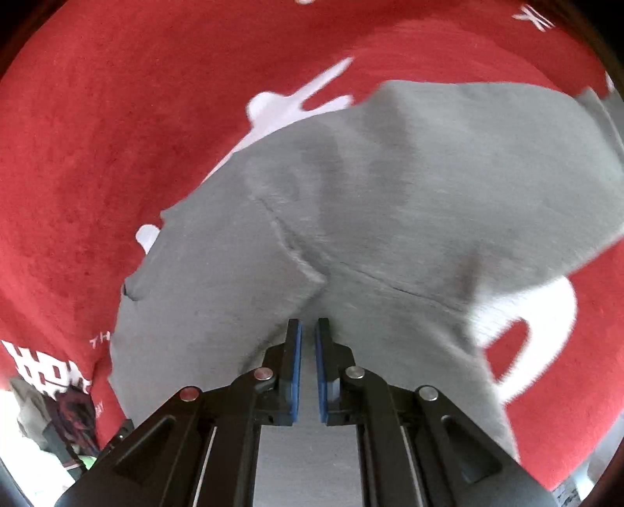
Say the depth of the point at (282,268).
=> 0.12 m
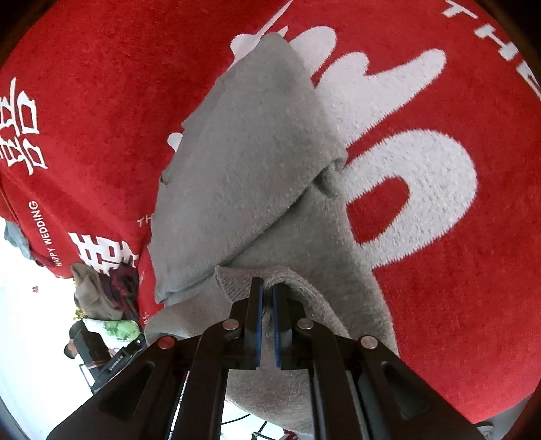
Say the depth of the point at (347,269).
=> 0.10 m
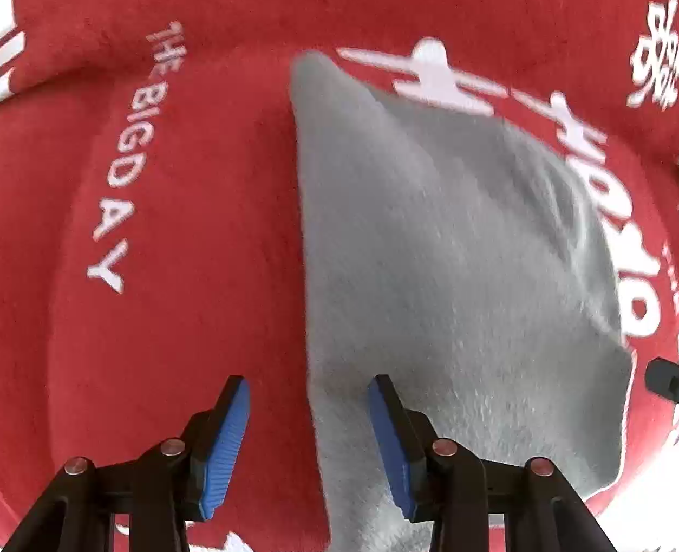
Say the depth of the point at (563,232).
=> 0.18 m
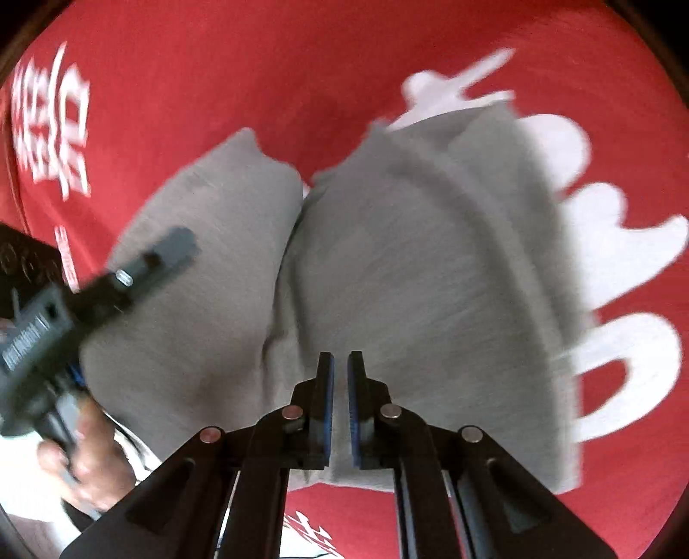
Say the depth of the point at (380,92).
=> 0.20 m
